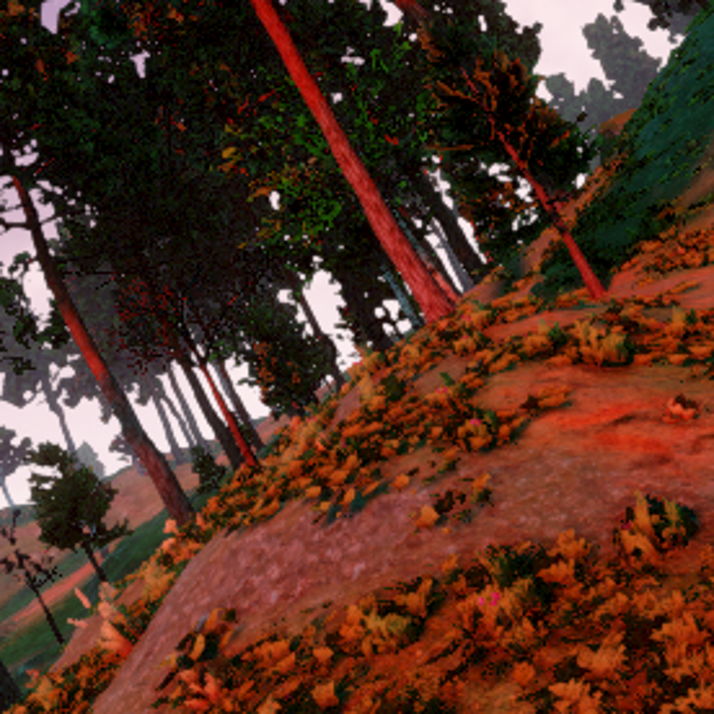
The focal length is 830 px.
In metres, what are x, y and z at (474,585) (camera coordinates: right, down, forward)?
(0.88, 1.65, 6.33)

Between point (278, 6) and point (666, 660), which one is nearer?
point (666, 660)

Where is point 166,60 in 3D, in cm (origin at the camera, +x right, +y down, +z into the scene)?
(-977, -1542, 4151)

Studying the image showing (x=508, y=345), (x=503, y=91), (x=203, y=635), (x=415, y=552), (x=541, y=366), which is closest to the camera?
(x=415, y=552)

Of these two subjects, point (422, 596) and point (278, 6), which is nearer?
point (422, 596)

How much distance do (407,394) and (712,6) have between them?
18657 millimetres

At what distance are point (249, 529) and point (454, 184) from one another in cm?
947

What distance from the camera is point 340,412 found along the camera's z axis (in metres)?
13.8

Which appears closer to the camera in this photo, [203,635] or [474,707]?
[474,707]

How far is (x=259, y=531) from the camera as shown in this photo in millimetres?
8602

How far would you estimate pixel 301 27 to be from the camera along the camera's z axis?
38.4 m

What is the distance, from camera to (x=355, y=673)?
20.1 ft

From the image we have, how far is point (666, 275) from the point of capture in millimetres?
14639

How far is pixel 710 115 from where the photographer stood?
19.3 metres

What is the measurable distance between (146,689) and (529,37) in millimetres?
55851

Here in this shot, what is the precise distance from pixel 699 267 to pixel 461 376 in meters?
6.01

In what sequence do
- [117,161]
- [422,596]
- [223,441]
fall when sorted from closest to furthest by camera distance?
[422,596] → [117,161] → [223,441]

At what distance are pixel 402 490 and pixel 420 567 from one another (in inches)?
42.1

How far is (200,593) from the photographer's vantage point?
28.0 feet

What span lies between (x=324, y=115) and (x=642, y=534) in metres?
15.0

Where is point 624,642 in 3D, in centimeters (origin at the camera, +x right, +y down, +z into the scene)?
(161, 167, 513)

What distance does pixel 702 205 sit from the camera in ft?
56.2

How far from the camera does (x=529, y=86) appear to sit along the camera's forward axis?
14383 millimetres
